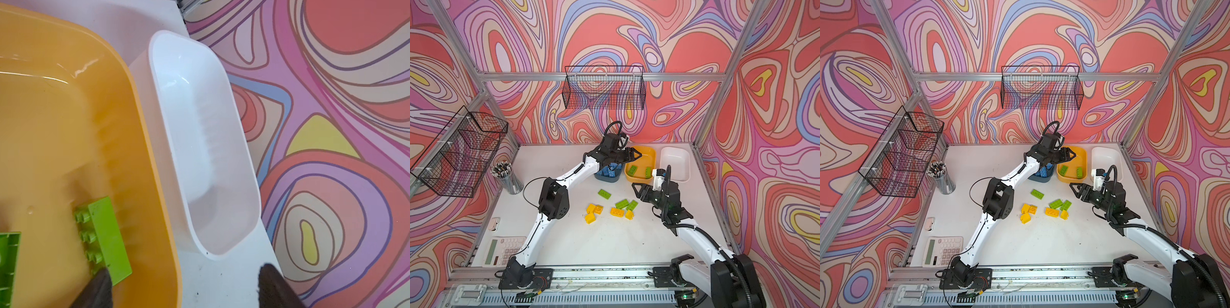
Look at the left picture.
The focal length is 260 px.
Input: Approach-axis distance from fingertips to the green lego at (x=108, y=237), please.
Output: 9.4 cm
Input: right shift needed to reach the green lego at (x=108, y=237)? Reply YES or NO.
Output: NO
